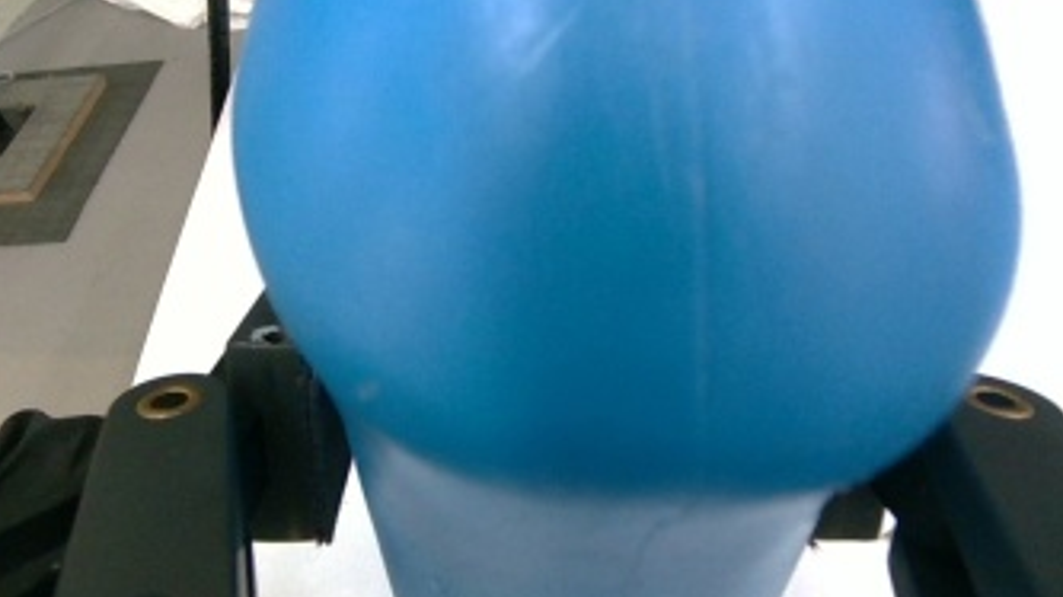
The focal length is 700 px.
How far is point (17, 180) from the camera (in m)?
1.357
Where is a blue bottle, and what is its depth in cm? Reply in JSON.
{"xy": [627, 164], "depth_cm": 4.8}
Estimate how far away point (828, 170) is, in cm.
4.9
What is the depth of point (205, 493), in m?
0.062
